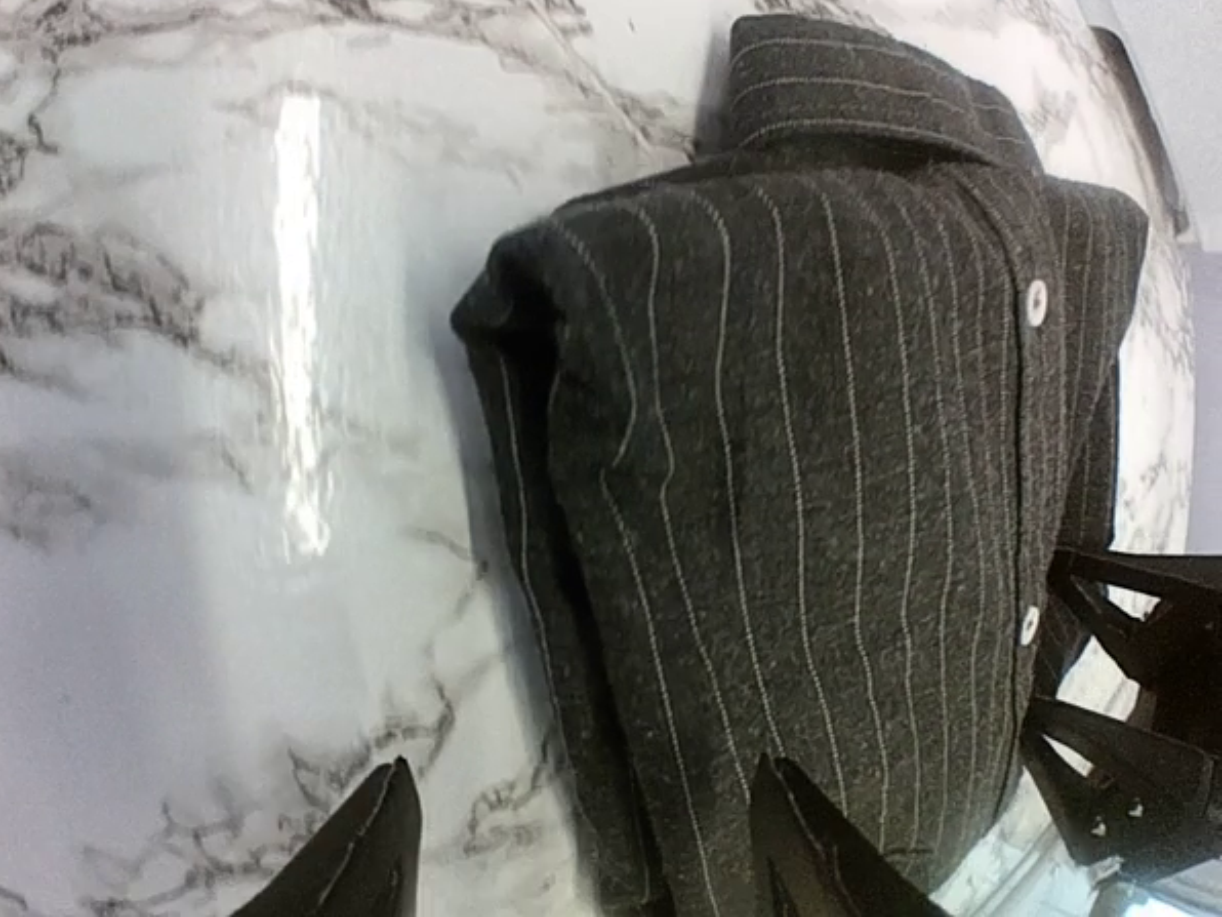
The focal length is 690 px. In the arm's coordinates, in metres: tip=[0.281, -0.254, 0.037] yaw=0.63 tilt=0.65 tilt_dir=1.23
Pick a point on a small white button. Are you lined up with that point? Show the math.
Small white button: at (1038, 296)
Going straight down, the gripper lands at: (495, 718)
Offset right in the picture ≈ 0.122 m
Offset up in the picture ≈ 0.081 m
Picture right, in the arm's axes = (cos(yaw), sin(yaw)) = (cos(0.63), sin(0.63)) = (0.808, 0.589)
Picture up, in the arm's axes = (-sin(yaw), cos(yaw)) = (-0.589, 0.808)
Move = offset right · picture right + offset up · picture up = 0.122 · (0.808, 0.589) + 0.081 · (-0.589, 0.808) = (0.051, 0.137) m
Target = tip + move = (0.281, -0.254) + (0.051, 0.137) = (0.332, -0.117) m
Length of the move = √(0.051² + 0.137²) = 0.146 m
Lined up (within 0.02 m)? 0.146 ≥ 0.02, so no
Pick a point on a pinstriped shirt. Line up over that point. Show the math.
Pinstriped shirt: at (792, 374)
Going straight down, the gripper lands at: (495, 718)
Offset right in the picture ≈ 0.041 m
Offset up in the picture ≈ 0.062 m
Picture right, in the arm's axes = (cos(yaw), sin(yaw)) = (cos(0.63), sin(0.63)) = (0.808, 0.589)
Picture up, in the arm's axes = (-sin(yaw), cos(yaw)) = (-0.589, 0.808)
Move = offset right · picture right + offset up · picture up = 0.041 · (0.808, 0.589) + 0.062 · (-0.589, 0.808) = (-0.003, 0.074) m
Target = tip + move = (0.281, -0.254) + (-0.003, 0.074) = (0.278, -0.180) m
Length of the move = √((-0.003)² + 0.074²) = 0.074 m
Lined up already (within 0.02 m)? 0.074 ≥ 0.02, so no
